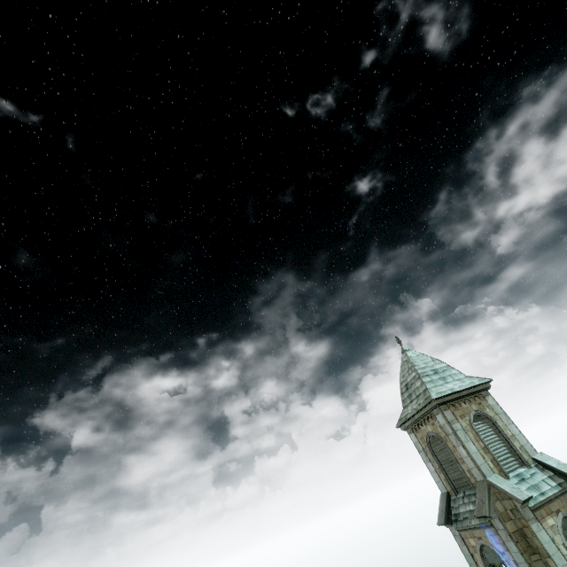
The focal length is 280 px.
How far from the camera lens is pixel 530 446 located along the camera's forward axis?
1886cm

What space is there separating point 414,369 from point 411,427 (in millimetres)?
4488

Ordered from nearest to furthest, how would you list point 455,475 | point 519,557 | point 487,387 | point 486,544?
point 519,557 < point 486,544 < point 455,475 < point 487,387

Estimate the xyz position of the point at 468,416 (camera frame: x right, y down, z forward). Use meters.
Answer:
(12.79, 9.23, 19.62)

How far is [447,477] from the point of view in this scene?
65.0ft

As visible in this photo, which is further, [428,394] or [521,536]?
[428,394]

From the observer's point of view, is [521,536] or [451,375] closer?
[521,536]

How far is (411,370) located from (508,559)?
1130 centimetres

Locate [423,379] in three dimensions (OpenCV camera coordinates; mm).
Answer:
(10827, 7412, 21859)

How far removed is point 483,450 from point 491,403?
3916mm

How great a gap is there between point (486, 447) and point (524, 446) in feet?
9.76

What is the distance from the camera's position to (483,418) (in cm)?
1986

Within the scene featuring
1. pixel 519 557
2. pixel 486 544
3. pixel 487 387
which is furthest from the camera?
pixel 487 387

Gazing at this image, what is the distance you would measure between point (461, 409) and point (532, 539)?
684 centimetres

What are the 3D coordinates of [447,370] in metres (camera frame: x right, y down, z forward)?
(13.23, 7.03, 22.83)

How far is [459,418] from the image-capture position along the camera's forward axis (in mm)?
19453

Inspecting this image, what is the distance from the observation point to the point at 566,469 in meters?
16.9

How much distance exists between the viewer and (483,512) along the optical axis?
626 inches

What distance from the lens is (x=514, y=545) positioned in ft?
49.6

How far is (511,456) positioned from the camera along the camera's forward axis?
18281 mm

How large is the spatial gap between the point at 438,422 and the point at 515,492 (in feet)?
16.4

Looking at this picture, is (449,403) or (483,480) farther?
(449,403)

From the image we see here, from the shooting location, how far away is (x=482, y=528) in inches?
658
